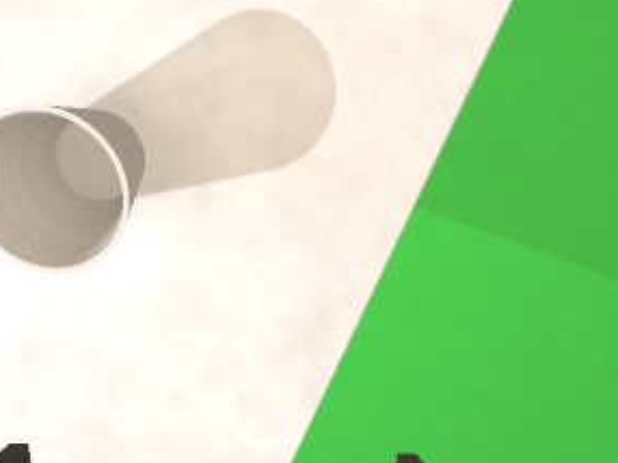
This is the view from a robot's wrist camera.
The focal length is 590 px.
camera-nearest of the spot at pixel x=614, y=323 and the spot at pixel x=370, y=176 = The spot at pixel x=370, y=176
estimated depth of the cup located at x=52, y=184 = 35.6cm
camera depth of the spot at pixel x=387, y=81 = 36.6cm
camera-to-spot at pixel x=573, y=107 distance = 131.7cm
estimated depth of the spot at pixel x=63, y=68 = 35.5cm
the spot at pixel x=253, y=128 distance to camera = 37.1cm
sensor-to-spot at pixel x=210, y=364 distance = 41.9cm
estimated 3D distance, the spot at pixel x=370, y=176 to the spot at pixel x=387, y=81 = 5.6cm
